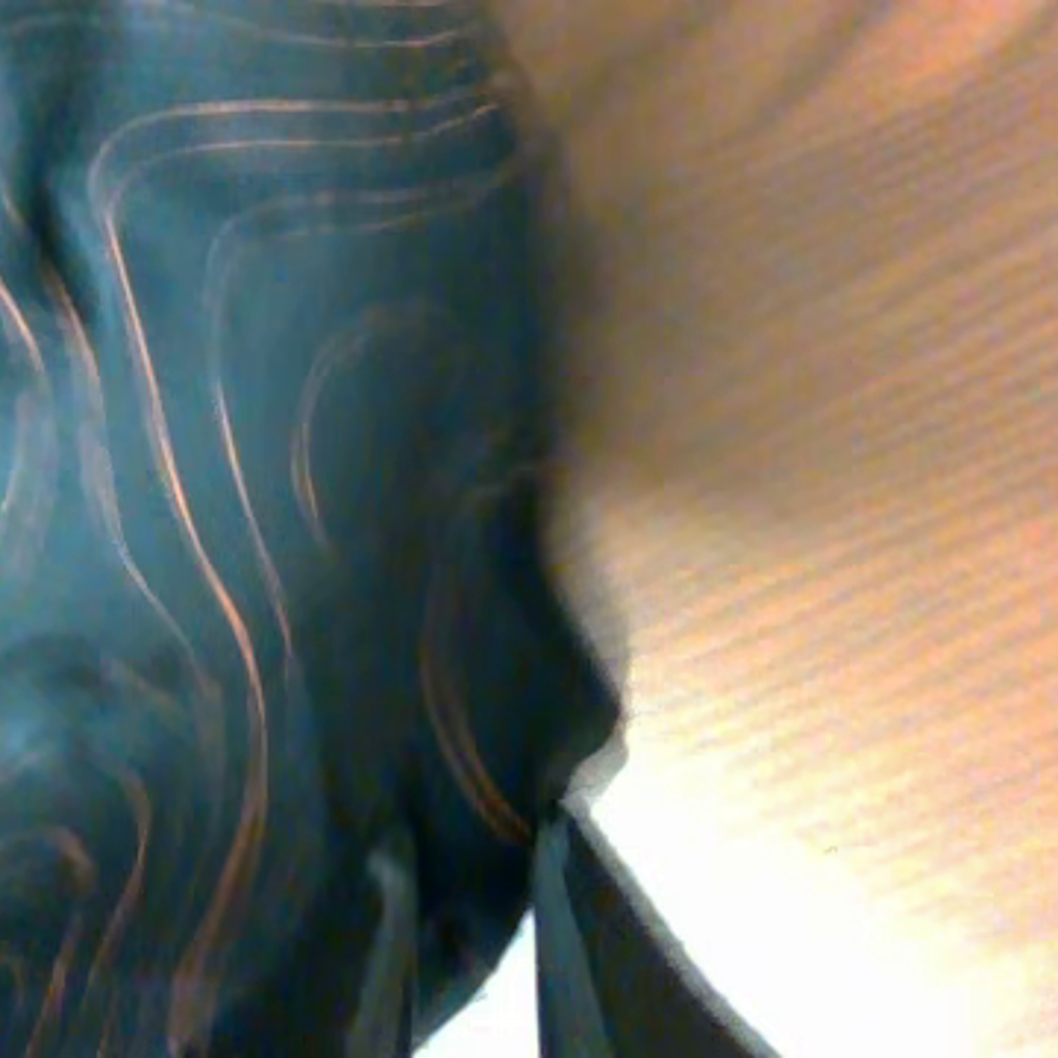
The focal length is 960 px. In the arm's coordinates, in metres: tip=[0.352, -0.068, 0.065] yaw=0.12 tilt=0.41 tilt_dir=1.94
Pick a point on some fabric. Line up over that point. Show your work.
Fabric: pixel (74, 706)
Going straight down, the gripper lands at: (507, 727)
Gap right in the picture ≈ -0.073 m
Gap up in the picture ≈ 0.001 m
Picture right, in the arm's axes = (cos(yaw), sin(yaw)) = (cos(0.12), sin(0.12)) = (0.993, 0.120)
Picture up, in the arm's axes = (-sin(yaw), cos(yaw)) = (-0.120, 0.993)
Move = gap right * picture right + gap up * picture up = -0.073 * (0.993, 0.120) + 0.001 * (-0.120, 0.993) = (-0.073, -0.008) m
Goal = tip + move = (0.352, -0.068) + (-0.073, -0.008) = (0.279, -0.076) m
Distance to move = sqrt((-0.073)^2 + (-0.008)^2) = 0.073 m
Already lined up (within 0.02 m)? 0.073 >= 0.02, so no
